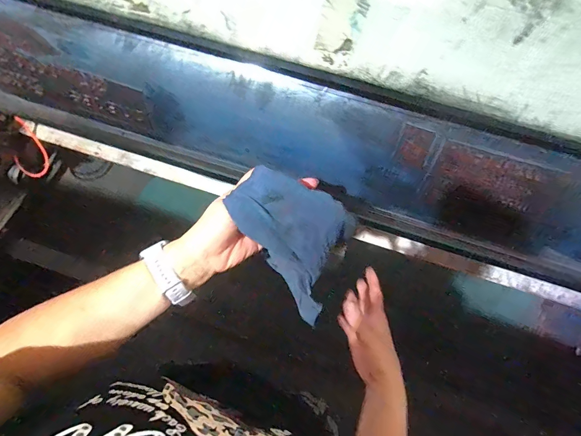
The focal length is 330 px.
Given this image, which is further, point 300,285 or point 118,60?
point 118,60

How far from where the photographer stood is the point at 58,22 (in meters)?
0.430

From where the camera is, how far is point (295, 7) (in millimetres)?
301

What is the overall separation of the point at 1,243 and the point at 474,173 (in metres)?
1.776

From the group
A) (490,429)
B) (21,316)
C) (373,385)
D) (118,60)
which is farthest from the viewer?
(490,429)

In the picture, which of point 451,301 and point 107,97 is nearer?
point 107,97

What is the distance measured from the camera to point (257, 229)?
33.7cm

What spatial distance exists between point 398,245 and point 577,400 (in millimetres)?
1066

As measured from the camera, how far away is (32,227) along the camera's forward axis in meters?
1.463

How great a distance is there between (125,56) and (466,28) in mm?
426

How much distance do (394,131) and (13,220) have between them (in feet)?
5.425

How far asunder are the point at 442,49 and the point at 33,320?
45.7 centimetres

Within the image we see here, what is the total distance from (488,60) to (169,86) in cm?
40.0

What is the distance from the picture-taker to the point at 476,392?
1039mm

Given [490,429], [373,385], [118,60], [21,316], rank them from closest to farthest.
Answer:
[21,316], [373,385], [118,60], [490,429]

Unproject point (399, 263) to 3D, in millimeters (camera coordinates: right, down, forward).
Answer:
(409, 173, 1225)

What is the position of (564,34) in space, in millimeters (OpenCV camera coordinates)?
(211, -142, 251)

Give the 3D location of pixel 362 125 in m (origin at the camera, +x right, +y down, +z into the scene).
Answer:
(0.095, -0.122, 0.429)

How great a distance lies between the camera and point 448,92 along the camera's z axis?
0.323 m

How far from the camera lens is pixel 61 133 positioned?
124.0 centimetres

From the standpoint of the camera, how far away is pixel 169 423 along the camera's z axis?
226 millimetres

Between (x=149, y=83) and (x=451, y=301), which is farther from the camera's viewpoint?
(x=451, y=301)

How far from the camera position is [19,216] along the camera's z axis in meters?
1.407
